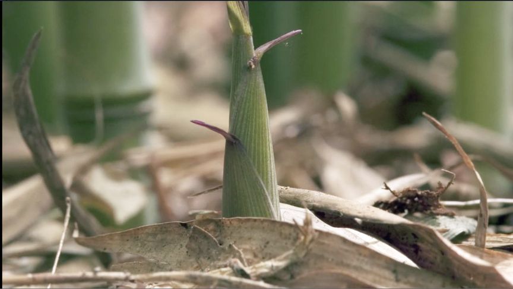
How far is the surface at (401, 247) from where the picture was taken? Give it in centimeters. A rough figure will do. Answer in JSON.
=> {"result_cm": 40}
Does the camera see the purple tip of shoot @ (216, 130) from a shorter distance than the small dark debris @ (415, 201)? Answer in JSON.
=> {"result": true}
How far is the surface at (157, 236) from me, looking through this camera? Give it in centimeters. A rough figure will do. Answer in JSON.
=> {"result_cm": 41}
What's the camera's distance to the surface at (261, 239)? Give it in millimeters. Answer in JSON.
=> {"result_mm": 384}
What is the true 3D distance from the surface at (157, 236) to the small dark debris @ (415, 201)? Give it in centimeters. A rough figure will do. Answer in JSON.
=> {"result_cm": 12}
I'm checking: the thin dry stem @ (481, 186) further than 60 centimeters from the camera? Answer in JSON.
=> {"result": false}
